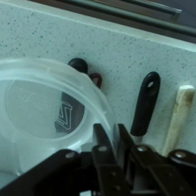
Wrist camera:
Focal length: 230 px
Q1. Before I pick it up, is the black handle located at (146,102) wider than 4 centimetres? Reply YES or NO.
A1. NO

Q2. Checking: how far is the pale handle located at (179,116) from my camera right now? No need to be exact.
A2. ~35 centimetres

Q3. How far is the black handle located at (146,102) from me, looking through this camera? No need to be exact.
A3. ~33 centimetres

